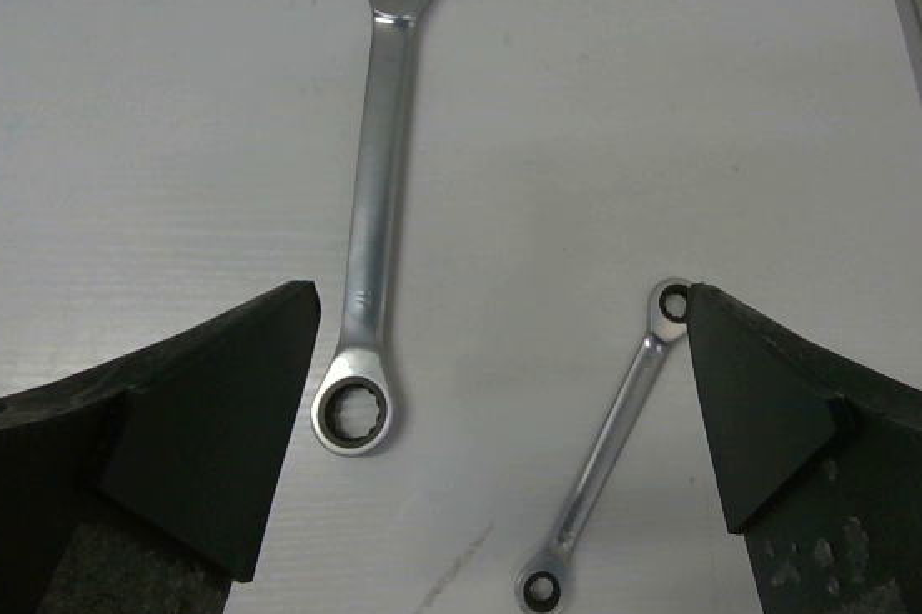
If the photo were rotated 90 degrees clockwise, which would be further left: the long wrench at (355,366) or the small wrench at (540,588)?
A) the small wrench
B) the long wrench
A

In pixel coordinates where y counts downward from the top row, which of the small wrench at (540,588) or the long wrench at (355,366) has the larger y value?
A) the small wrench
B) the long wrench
A

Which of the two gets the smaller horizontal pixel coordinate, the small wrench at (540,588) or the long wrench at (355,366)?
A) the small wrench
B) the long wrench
B

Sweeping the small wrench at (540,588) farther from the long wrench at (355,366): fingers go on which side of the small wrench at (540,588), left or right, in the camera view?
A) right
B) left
B

